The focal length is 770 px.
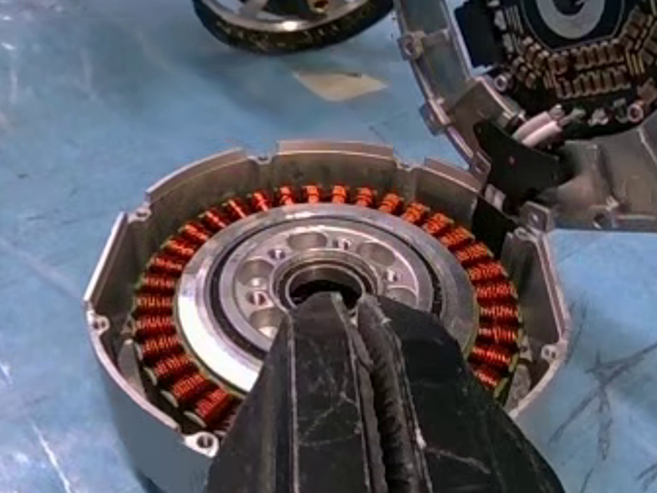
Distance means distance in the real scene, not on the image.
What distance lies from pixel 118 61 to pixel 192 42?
32 millimetres

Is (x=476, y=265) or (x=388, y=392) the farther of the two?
(x=476, y=265)

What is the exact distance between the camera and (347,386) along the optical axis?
0.076 metres

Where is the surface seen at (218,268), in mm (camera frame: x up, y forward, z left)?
(-5, 161, 23)

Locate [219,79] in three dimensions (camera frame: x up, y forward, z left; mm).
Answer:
(62, 286, 41)

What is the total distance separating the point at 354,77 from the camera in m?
0.287

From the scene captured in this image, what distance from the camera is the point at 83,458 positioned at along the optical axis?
159 mm

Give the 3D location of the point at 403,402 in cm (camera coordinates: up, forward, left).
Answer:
(-1.5, 7.4, -0.7)

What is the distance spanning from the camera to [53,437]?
6.41 inches

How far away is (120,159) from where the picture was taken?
0.245m

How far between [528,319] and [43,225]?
5.40 inches

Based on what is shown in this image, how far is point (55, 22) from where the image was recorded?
32.5cm

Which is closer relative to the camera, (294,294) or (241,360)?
(241,360)

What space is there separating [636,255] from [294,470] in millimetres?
170

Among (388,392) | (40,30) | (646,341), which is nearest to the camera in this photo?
(388,392)

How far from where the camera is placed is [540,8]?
151 millimetres

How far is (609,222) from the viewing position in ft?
0.492

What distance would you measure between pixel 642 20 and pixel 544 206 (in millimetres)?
44

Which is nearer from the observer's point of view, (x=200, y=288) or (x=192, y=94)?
(x=200, y=288)

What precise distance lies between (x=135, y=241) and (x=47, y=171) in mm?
91

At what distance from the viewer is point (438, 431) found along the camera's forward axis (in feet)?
0.232

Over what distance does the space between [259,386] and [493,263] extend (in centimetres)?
9.9

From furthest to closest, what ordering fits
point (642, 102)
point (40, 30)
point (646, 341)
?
point (40, 30), point (646, 341), point (642, 102)
